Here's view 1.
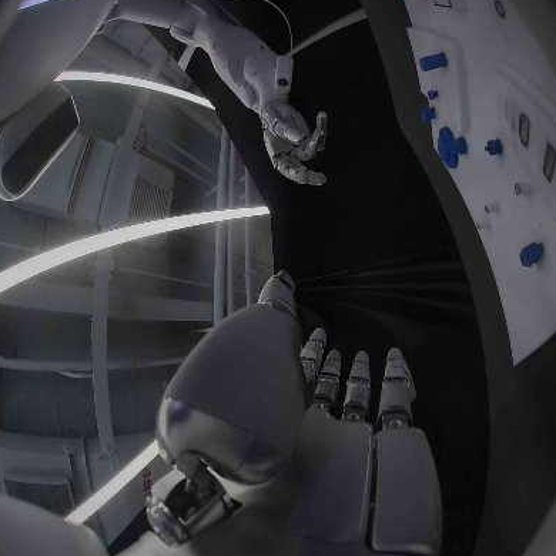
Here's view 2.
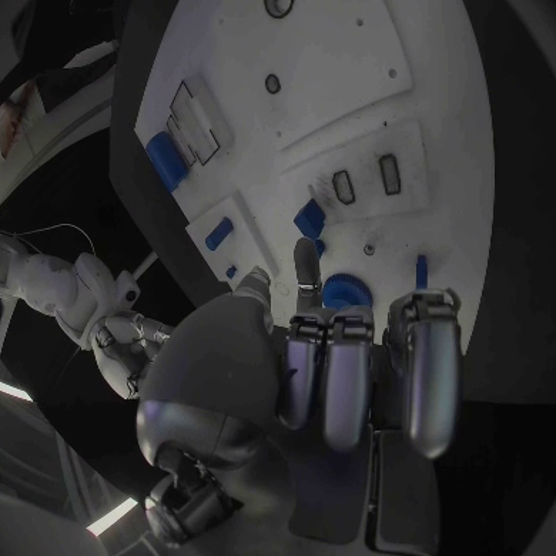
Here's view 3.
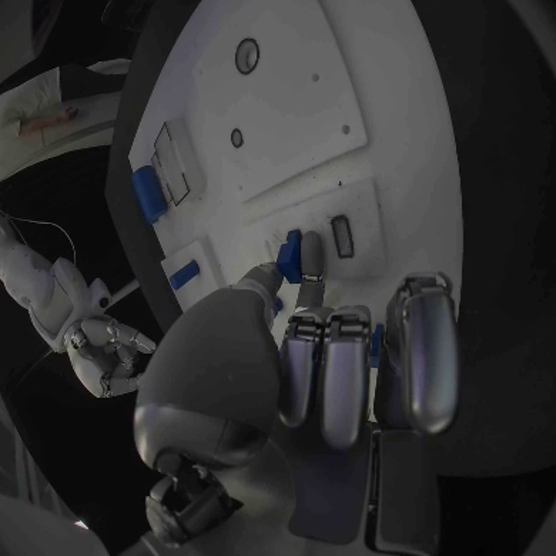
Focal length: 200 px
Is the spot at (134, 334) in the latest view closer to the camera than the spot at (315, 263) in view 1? yes
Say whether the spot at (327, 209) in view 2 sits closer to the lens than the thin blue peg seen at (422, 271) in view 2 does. no
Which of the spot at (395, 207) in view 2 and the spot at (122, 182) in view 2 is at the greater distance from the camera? the spot at (122, 182) in view 2
